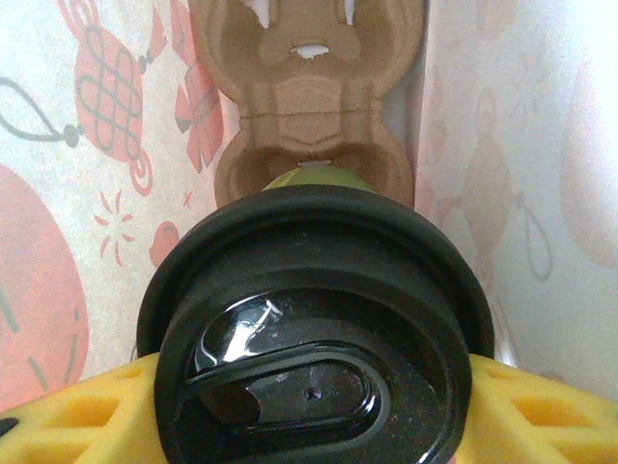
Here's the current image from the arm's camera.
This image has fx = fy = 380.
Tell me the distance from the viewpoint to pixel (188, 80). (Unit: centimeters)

16.6 centimeters or so.

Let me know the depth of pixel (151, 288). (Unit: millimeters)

Approximately 85 millimeters.

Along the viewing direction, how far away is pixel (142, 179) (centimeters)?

Somewhere near 12.7 centimeters.

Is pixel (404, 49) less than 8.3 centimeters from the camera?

No

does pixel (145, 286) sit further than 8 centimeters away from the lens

Yes

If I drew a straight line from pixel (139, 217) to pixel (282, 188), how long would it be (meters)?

0.067 meters or so.

